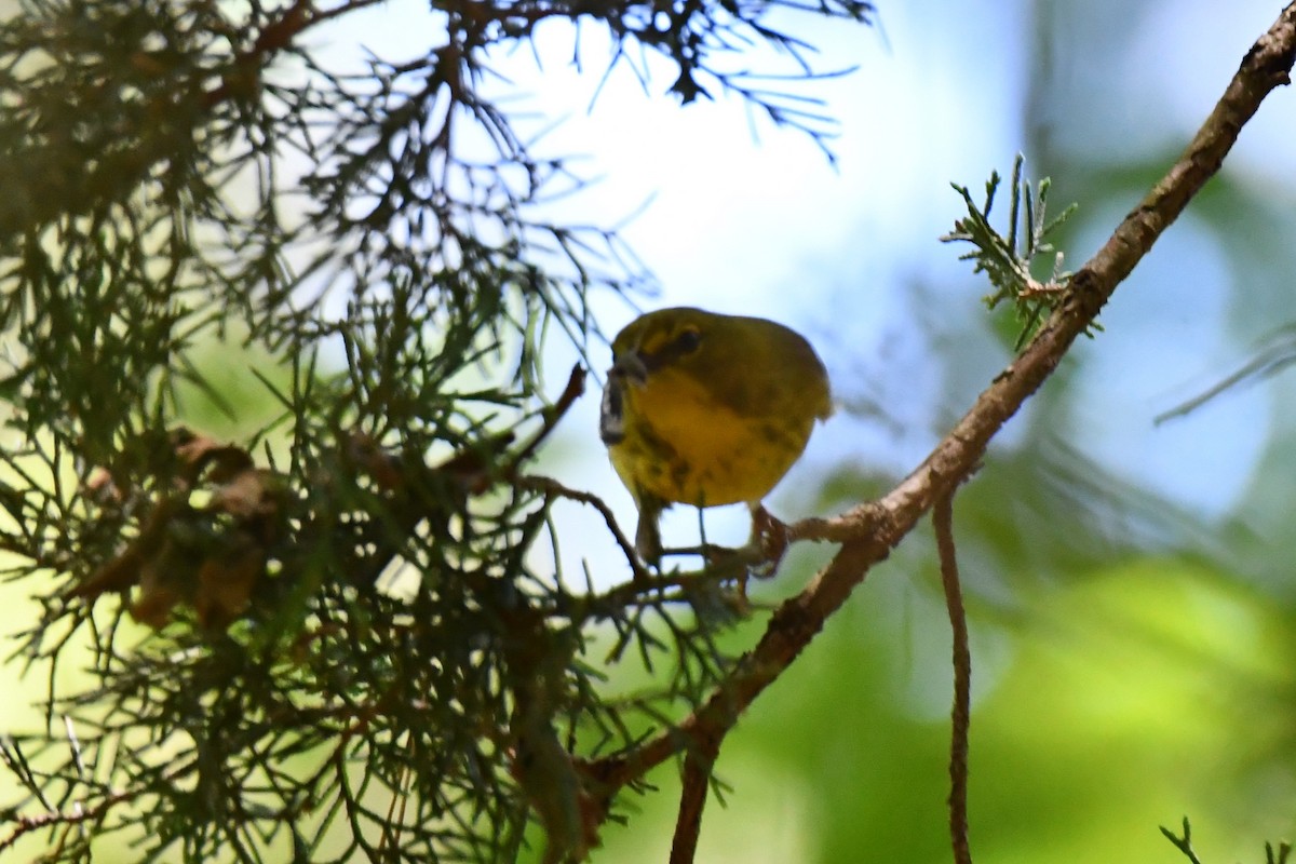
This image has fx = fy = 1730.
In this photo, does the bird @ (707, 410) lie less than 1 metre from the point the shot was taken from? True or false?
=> True.
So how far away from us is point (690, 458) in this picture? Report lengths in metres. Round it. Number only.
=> 0.46
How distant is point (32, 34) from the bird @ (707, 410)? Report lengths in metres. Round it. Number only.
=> 0.19
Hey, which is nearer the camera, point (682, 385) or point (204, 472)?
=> point (204, 472)
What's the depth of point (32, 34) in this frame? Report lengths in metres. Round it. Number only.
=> 0.37
